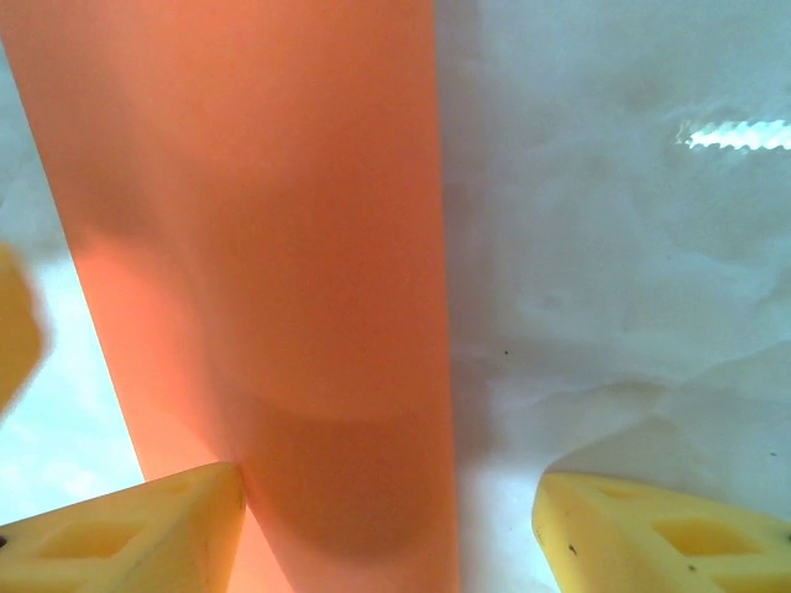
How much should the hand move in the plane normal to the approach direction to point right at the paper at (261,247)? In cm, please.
2.2 left, 4.6 up

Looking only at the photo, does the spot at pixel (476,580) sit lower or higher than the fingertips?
lower

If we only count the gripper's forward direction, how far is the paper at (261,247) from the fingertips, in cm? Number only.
0.6

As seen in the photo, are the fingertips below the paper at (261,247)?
yes

